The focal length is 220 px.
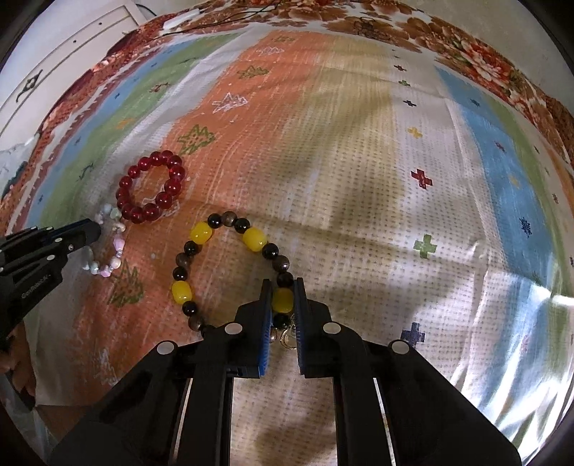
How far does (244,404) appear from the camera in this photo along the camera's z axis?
0.095 metres

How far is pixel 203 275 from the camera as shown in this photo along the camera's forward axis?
0.126 metres

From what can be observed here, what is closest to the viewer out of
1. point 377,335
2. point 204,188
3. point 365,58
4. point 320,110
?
point 377,335

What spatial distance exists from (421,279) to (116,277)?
0.208 metres

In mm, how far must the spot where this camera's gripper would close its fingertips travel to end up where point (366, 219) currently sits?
67

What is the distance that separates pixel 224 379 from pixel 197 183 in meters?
0.138

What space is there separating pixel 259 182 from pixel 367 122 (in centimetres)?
11.3

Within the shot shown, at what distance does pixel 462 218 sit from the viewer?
0.411ft

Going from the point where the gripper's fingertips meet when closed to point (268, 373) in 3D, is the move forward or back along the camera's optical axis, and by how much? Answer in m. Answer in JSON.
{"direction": "back", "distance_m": 0.027}

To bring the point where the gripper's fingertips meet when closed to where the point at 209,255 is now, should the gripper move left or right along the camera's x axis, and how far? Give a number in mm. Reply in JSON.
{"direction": "left", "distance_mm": 49}

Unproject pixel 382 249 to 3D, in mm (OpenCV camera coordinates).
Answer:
(57, 9, 122)

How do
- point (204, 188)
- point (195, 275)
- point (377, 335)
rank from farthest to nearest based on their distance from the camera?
point (204, 188) → point (195, 275) → point (377, 335)

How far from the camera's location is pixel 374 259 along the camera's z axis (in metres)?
0.120

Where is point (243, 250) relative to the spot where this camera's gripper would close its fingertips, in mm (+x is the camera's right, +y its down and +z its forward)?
(-26, -27, 1)

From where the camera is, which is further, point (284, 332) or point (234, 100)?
point (234, 100)

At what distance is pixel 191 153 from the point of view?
0.544ft

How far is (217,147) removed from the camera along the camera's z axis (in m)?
0.166

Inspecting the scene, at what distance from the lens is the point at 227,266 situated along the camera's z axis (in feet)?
0.416

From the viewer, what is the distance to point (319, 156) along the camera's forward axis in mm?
153

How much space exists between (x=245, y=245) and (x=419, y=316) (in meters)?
0.113

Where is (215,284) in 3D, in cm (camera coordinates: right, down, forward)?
(-4.2, 2.9, 12.3)

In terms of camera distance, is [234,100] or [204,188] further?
[234,100]

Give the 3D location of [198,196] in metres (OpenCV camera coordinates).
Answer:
(-0.063, -0.028, 0.148)

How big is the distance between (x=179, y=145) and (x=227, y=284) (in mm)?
136

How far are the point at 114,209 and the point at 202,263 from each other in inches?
4.12

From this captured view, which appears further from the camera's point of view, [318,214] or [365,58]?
[365,58]

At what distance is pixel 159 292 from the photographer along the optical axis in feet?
0.403
